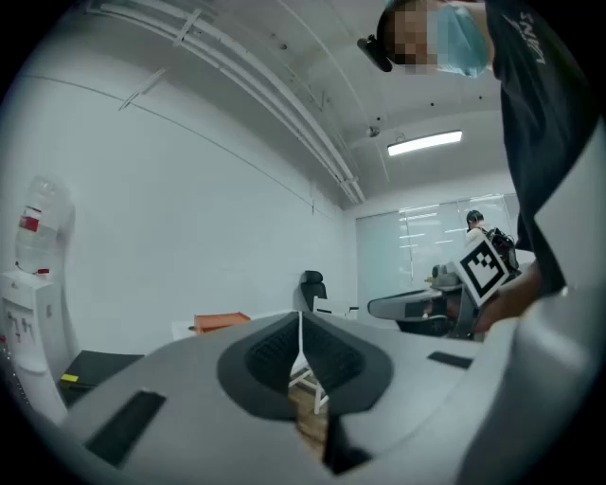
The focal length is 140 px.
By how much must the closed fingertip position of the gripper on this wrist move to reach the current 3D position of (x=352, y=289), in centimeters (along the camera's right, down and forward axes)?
(107.9, 98.0, 284.4)

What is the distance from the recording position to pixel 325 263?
2.40 meters

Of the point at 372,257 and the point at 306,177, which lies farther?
the point at 372,257

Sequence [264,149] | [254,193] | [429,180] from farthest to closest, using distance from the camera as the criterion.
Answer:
[429,180] > [264,149] > [254,193]

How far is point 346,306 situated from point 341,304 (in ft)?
0.15

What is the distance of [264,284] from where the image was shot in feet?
4.45

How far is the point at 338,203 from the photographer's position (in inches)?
133.63

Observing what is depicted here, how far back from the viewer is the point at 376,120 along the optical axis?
6.907 feet

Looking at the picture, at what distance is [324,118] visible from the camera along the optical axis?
1.91 meters

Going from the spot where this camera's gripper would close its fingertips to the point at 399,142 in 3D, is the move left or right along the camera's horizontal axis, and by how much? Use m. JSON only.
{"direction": "right", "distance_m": 1.458}

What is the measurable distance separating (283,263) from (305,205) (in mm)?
1012

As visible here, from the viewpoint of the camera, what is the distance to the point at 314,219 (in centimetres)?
232.4

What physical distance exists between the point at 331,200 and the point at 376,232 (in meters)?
1.24

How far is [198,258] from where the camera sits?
898 mm

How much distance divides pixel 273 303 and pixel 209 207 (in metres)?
1.08

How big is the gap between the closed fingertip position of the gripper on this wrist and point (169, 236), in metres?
1.10

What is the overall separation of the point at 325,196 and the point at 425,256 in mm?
2377

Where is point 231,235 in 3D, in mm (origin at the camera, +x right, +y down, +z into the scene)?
(-610, -60, 1143)

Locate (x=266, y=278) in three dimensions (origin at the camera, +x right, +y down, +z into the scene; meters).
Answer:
(-0.366, 0.358, 1.383)

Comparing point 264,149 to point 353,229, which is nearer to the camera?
point 264,149

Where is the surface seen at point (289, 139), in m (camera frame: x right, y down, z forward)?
(-0.225, -1.674, 2.027)

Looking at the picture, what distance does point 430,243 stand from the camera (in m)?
2.32

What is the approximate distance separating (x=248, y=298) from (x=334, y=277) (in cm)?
183.1

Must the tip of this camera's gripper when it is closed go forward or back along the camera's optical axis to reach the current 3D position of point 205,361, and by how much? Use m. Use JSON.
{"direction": "back", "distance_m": 0.064}

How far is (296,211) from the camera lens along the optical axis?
195.0 centimetres

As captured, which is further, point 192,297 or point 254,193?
point 254,193

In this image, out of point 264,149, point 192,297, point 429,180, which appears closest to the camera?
point 192,297
